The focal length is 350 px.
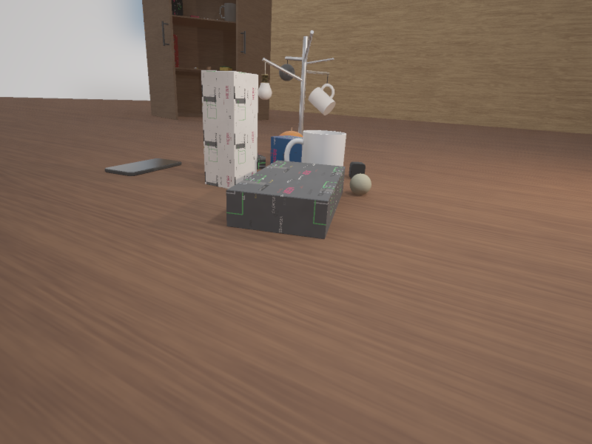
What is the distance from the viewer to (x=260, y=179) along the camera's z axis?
51.2 cm

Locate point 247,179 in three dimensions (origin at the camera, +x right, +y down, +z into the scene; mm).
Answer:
(-70, -62, 508)

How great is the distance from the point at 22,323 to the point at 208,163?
44.1 centimetres

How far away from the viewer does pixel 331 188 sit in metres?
0.484

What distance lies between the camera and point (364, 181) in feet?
2.077

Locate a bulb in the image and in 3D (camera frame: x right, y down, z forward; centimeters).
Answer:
[265, 88], at (-9.9, -43.0, 112.5)

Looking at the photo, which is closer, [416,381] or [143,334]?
[416,381]

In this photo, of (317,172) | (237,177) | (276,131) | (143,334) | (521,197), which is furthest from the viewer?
(276,131)

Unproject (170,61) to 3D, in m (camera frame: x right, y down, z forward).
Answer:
(-0.724, -0.925, 2.016)

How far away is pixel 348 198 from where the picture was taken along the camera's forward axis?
62.9 centimetres

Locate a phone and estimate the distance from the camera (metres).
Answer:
(143, 166), 0.754 metres

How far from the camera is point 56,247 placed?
14.88 inches

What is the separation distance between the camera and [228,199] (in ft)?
1.479

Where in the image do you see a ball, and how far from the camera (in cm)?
(360, 184), 63.3 cm

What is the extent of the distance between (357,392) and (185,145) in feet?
3.527

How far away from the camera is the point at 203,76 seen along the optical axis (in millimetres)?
606

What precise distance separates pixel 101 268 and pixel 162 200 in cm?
23.8

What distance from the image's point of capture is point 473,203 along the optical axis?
64.6 centimetres

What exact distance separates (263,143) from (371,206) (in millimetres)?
804

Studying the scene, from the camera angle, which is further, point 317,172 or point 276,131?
point 276,131
